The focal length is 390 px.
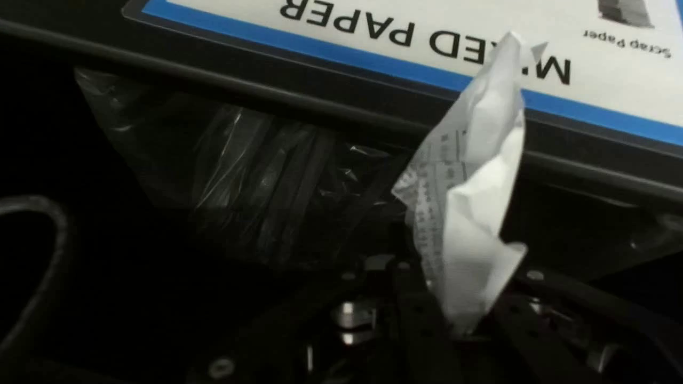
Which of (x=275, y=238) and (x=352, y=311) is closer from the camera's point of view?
(x=352, y=311)

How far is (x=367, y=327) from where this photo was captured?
0.401ft

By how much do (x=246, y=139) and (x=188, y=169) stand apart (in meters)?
0.081

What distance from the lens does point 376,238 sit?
0.542m

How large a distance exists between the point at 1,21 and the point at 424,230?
20.8cm

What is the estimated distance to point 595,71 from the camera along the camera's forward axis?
19.5 centimetres

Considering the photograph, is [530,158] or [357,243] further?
[357,243]

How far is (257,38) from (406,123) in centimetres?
8.2

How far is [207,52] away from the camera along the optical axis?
17.9 cm

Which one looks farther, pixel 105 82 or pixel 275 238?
pixel 275 238

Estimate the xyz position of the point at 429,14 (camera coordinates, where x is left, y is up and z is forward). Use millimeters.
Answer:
(-44, 93, 202)

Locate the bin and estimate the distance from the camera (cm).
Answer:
(267,102), 17.9 cm

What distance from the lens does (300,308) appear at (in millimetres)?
103

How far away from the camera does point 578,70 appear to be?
19.4 cm

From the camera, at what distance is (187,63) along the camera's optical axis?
0.575ft

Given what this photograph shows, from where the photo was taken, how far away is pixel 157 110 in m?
0.299

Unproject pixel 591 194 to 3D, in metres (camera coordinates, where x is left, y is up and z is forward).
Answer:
(-0.116, 0.000, 0.184)

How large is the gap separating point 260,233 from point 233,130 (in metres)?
0.158
